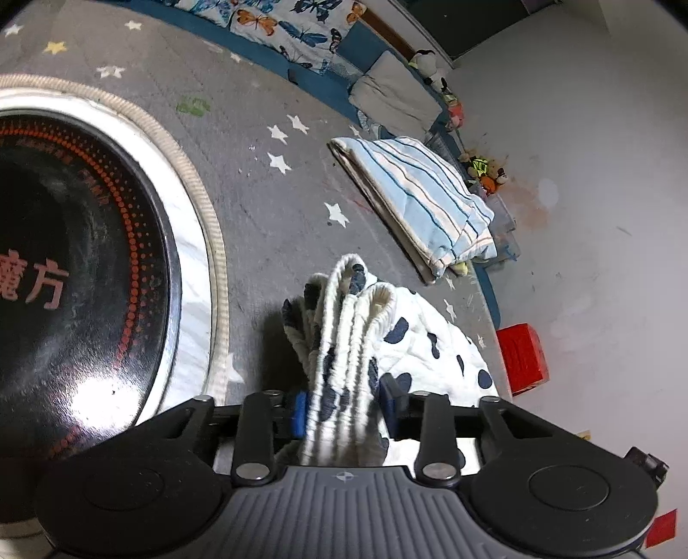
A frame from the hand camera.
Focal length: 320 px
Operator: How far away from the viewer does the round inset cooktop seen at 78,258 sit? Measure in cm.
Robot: 12 cm
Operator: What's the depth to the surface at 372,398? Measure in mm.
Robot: 112 mm
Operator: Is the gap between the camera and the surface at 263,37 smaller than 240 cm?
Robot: Yes
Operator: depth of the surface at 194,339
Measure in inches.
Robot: 6 in
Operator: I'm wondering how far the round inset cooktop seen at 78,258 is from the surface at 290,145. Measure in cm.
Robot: 23 cm
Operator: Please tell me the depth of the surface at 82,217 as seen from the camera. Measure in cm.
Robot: 12 cm
